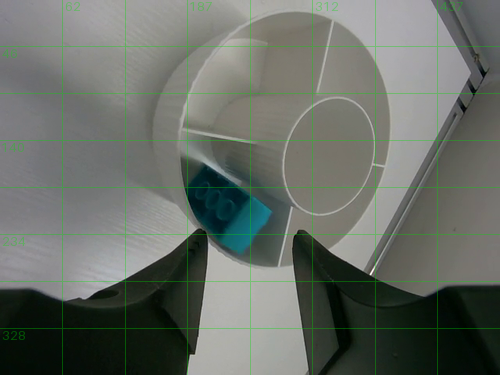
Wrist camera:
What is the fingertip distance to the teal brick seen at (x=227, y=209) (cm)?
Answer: 4.5 centimetres from the fingertips.
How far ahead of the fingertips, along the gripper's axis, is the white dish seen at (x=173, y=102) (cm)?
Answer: Still 5.8 centimetres.
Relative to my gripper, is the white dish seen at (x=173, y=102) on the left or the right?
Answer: From what I can see, left.
